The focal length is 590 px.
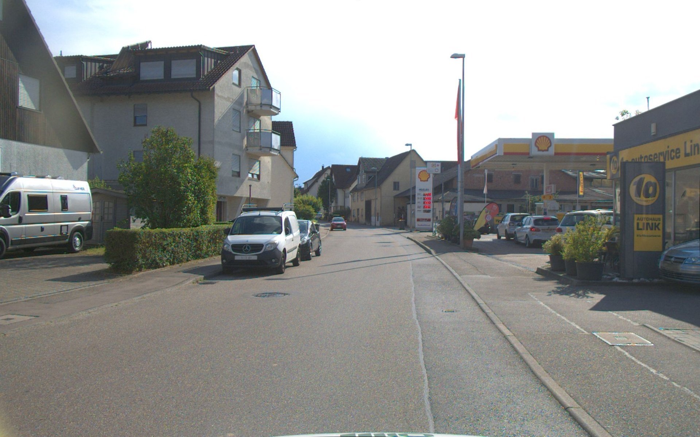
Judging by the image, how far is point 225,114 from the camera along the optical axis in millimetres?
36713

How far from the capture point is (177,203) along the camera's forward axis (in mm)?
20751

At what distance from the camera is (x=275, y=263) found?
16.5m

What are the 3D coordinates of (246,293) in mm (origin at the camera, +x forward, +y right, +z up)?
(12294, -2280, -1568)

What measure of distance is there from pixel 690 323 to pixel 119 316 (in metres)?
8.60

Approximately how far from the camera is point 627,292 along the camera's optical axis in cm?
1189

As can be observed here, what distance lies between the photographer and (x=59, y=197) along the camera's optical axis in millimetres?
20255

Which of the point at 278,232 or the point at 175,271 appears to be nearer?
the point at 175,271

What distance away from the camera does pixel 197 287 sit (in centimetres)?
1370

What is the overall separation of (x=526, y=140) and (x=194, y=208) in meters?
19.0

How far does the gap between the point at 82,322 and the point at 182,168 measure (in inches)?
492

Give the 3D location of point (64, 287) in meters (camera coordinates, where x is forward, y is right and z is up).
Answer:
(12.61, -6.24, -1.47)

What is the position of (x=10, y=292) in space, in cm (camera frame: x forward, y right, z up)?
(1130, -663, -143)

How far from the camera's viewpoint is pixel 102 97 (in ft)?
119

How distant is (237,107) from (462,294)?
29.1 m

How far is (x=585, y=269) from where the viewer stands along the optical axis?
13307 mm

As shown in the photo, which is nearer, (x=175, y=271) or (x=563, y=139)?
(x=175, y=271)

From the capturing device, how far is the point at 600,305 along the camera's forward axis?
10.2 meters

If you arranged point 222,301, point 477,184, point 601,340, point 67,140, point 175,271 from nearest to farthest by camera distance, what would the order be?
point 601,340
point 222,301
point 175,271
point 67,140
point 477,184

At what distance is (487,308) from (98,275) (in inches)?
385

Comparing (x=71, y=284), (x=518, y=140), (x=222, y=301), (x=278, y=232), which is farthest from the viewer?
(x=518, y=140)

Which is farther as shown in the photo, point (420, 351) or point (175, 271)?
point (175, 271)

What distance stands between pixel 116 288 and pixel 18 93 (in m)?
13.1
